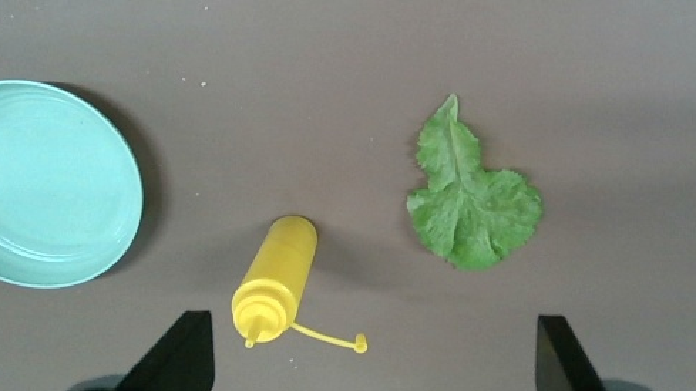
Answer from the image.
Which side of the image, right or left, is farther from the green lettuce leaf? Left
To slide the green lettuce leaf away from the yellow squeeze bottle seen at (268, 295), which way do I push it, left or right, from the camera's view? Right
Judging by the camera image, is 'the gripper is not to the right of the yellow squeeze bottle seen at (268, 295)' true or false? False
